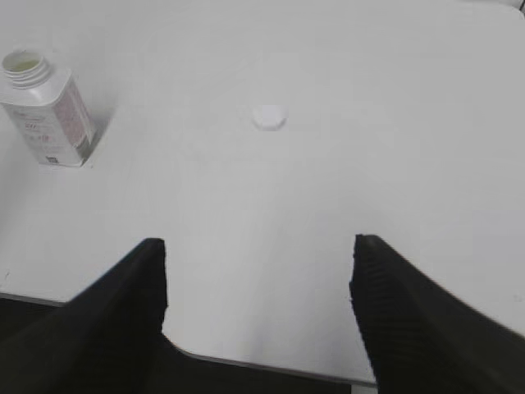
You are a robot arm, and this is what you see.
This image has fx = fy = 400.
<question>my fingertips and the bottle, less than 20 centimeters apart? Return a boolean.</question>
<answer>False</answer>
